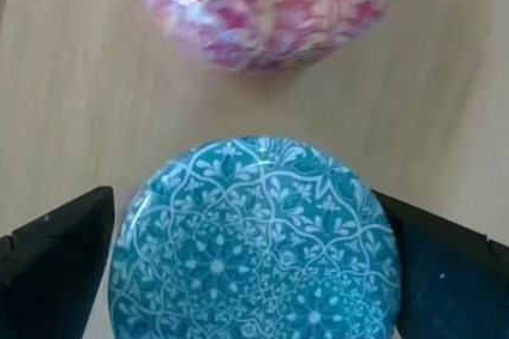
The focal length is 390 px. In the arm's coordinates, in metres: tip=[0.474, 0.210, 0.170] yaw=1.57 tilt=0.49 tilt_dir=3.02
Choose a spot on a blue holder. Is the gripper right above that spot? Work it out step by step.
Blue holder: at (252, 250)
Spot straight below the gripper: (236, 213)
Gap right in the picture: about -0.002 m
Gap up in the picture: about -0.006 m
Picture right, in the arm's axes = (cos(yaw), sin(yaw)) = (cos(1.57), sin(1.57)) = (0.001, 1.000)
Picture up, in the arm's axes = (-sin(yaw), cos(yaw)) = (-1.000, 0.001)
Move = gap right * picture right + gap up * picture up = -0.002 * (0.001, 1.000) + (-0.006) * (-1.000, 0.001) = (0.006, -0.002) m
Target = tip + move = (0.474, 0.210) + (0.006, -0.002) = (0.480, 0.208) m
Distance to move = sqrt(0.006^2 + (-0.002)^2) = 0.006 m
Lined up (within 0.02 m)? 0.006 < 0.02, so yes
